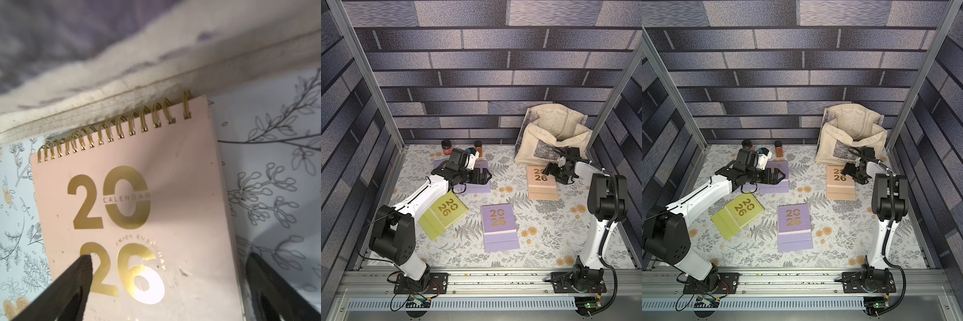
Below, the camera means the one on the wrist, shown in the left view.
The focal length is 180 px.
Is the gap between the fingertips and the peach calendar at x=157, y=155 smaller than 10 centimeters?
yes
